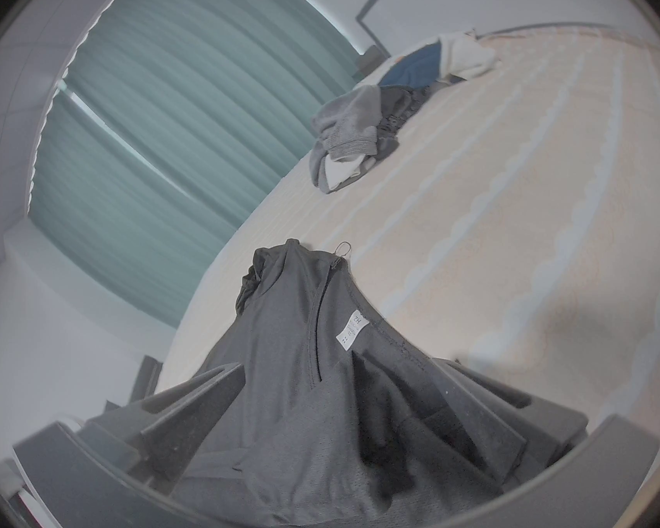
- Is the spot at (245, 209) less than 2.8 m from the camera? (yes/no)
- Yes.
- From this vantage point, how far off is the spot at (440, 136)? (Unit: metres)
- Approximately 0.239 m.
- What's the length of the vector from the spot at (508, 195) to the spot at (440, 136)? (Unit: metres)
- Approximately 0.172 m.
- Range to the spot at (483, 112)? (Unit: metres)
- Approximately 0.197 m.
